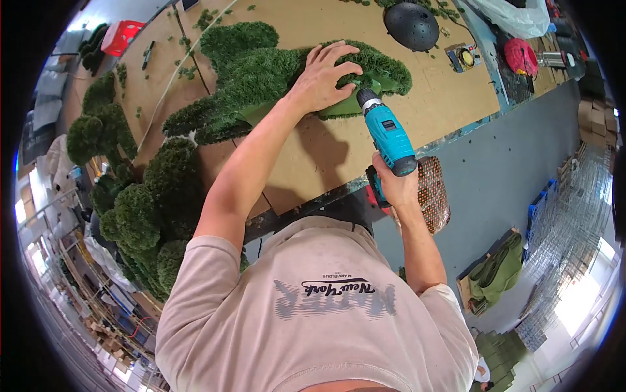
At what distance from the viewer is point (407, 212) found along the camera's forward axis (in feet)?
1.068

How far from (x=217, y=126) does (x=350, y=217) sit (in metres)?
0.506

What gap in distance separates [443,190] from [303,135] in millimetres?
777

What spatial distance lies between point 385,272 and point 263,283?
0.207m

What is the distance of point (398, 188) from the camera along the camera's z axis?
31.6cm

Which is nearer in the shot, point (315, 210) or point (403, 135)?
point (403, 135)

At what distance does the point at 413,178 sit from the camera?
31.1 centimetres

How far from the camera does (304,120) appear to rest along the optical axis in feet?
1.961

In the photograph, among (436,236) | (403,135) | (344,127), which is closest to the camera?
(403,135)

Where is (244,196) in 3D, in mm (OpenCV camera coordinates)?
(-125, -1, 303)

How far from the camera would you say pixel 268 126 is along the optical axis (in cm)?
31.8

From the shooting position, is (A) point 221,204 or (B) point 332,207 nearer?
(A) point 221,204

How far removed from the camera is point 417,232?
33.4 cm

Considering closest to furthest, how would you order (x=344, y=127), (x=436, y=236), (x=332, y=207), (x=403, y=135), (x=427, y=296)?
1. (x=403, y=135)
2. (x=427, y=296)
3. (x=344, y=127)
4. (x=332, y=207)
5. (x=436, y=236)

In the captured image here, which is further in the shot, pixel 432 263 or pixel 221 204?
pixel 432 263

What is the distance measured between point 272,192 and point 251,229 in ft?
0.609

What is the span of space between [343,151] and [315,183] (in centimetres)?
14.1

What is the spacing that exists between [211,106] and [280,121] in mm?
172

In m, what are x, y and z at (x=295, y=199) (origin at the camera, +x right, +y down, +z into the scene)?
(-0.095, 0.007, 0.691)

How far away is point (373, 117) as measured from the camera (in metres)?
0.294

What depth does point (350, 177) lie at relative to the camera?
0.674 meters

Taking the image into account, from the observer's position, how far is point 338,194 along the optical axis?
69.7cm

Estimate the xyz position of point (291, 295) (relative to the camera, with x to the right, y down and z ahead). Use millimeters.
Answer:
(-41, 129, 240)
